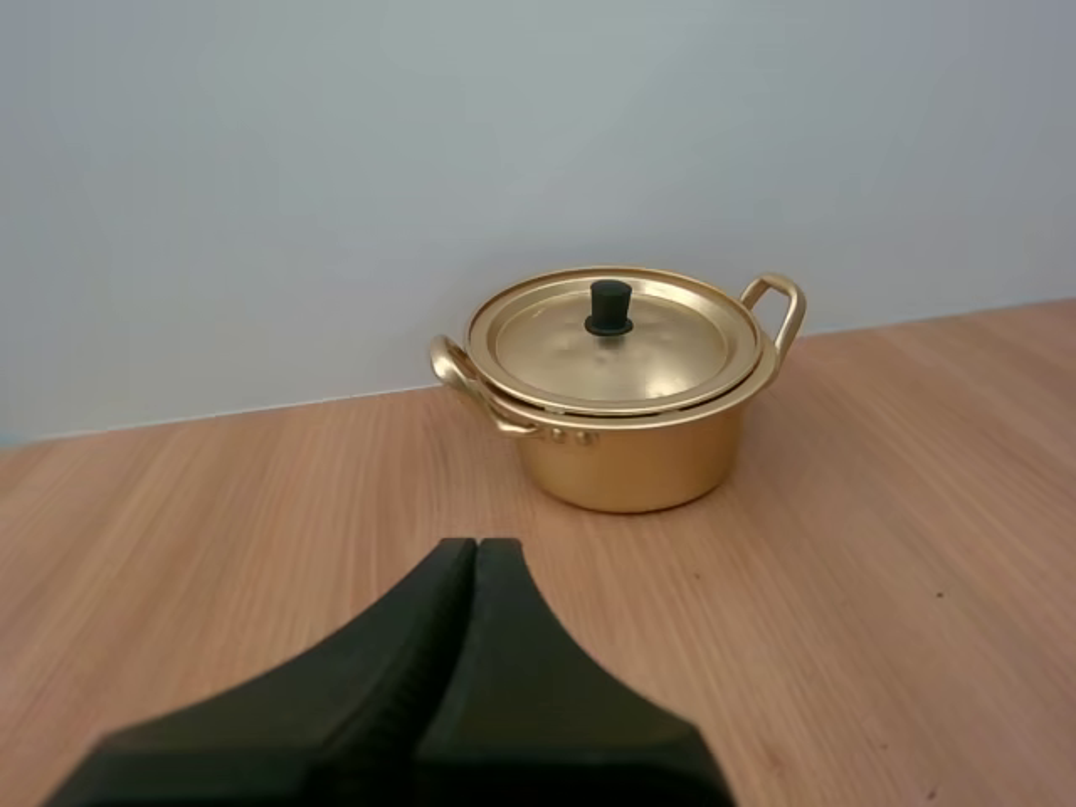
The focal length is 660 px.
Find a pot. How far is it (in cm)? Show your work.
Pixel: (622, 374)
Endpoints: (441, 381), (753, 396)
Span in the image = sqrt((753 - 441)**2 + (396 - 381)**2) = 312 px
Physical span ~ 15.3 cm
Depth = focal length * physical span / span in the image = 660 * 15.3 / 312 = 32.4 cm
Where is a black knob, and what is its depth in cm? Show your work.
Pixel: (611, 295)
Endpoints: (609, 279), (609, 335)
Span in the image = 335 - 279 = 56 px
Physical span ~ 3.1 cm
Depth = focal length * physical span / span in the image = 660 * 3.1 / 56 = 36.5 cm
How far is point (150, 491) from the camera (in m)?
0.410
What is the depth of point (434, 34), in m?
0.387
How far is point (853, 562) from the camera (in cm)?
30.6
